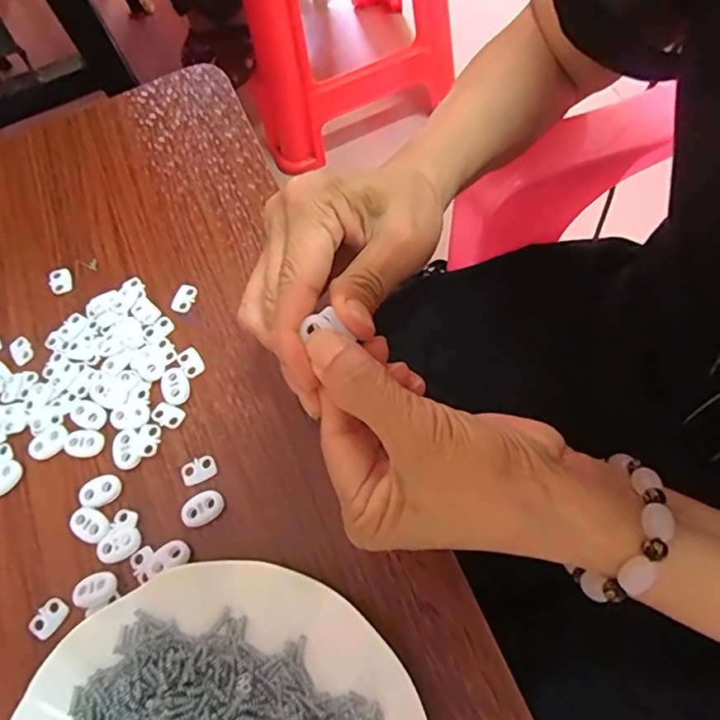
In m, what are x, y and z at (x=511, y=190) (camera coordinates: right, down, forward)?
(0.109, -0.122, 0.392)

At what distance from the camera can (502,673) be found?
24.8 centimetres

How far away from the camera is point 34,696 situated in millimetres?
246

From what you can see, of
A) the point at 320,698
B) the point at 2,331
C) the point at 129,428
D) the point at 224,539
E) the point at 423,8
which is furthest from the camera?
the point at 423,8

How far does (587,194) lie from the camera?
0.440 meters

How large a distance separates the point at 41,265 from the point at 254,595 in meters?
0.269

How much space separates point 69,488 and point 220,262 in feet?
0.531

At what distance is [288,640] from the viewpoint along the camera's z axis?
252mm

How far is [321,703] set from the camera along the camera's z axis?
241 mm

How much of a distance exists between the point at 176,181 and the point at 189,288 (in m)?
0.099

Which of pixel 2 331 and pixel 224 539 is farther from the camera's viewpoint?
pixel 2 331

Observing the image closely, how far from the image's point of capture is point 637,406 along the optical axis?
345 millimetres

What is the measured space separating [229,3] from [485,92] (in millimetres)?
748

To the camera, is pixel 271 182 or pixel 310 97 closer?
pixel 271 182

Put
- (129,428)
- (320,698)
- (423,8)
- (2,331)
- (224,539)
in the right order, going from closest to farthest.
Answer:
(320,698)
(224,539)
(129,428)
(2,331)
(423,8)

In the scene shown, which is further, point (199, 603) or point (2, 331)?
point (2, 331)

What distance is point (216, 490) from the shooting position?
29.5 centimetres

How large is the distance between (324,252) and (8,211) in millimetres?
296

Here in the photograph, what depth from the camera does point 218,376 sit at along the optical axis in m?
0.325

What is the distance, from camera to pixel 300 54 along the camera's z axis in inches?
36.07

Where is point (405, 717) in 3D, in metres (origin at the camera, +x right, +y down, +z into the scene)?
(0.019, 0.149, 0.227)

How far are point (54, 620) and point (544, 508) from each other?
251mm

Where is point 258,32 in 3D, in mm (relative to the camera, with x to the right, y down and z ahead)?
(-167, -536, 895)
